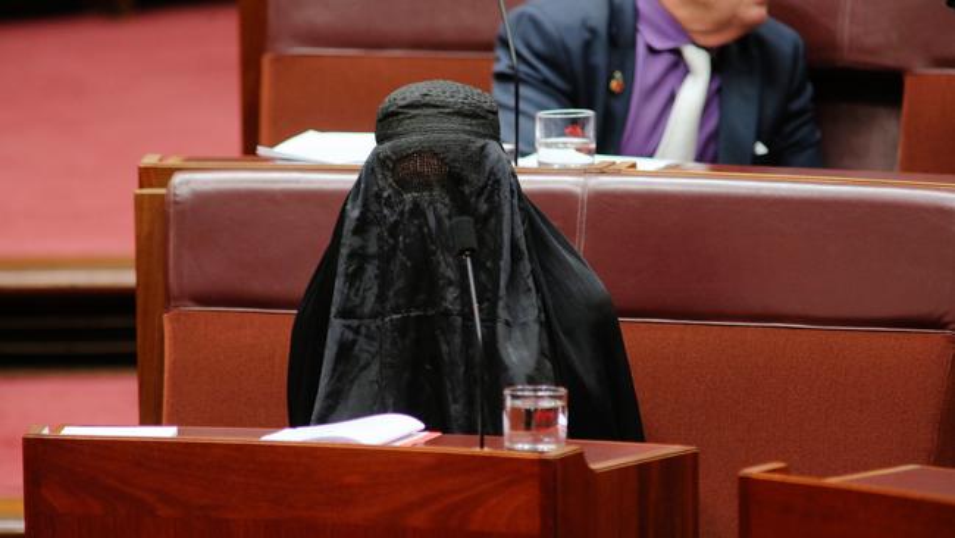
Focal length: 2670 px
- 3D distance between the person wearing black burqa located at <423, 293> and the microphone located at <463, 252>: 0.4 m
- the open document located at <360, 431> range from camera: 3.8 m
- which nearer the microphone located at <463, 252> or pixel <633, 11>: The microphone located at <463, 252>
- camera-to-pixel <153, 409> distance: 5.0 m
